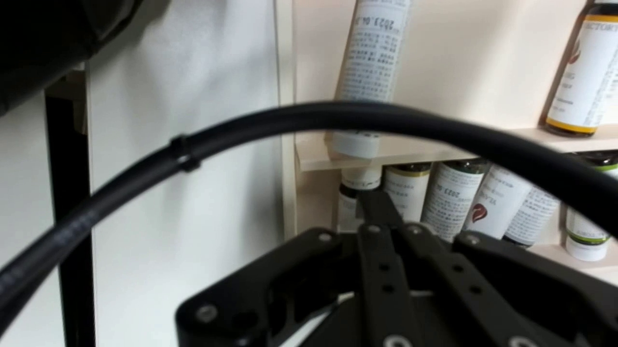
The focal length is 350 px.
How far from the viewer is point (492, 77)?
0.193 m

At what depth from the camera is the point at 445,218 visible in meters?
0.203

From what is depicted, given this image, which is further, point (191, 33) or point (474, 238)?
point (191, 33)

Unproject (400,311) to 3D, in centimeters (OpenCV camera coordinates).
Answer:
(2.0, 3.0, 7.9)

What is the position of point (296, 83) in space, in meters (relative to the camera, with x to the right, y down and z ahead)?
(-0.008, -0.049, 0.185)

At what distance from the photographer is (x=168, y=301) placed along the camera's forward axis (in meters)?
0.233

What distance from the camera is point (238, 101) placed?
185 mm

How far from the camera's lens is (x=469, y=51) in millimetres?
186

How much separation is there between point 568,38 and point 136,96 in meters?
0.227

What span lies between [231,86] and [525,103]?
0.163m

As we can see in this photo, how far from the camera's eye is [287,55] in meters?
0.177

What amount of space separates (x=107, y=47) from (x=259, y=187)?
0.103 m

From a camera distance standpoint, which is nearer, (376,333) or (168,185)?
(376,333)

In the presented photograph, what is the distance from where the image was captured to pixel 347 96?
0.160 meters

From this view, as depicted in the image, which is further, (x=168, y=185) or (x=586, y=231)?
(x=586, y=231)

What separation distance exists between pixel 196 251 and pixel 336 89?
13.0 centimetres

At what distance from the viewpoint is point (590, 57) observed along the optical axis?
0.174 m

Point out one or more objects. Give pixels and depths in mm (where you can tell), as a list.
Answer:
- divider (410, 151): 178 mm
- black cable (338, 117)
- yellow-banded bottle (587, 77): 176 mm
- tilted bottle (374, 62): 151 mm
- pale wooden box (463, 73): 191 mm
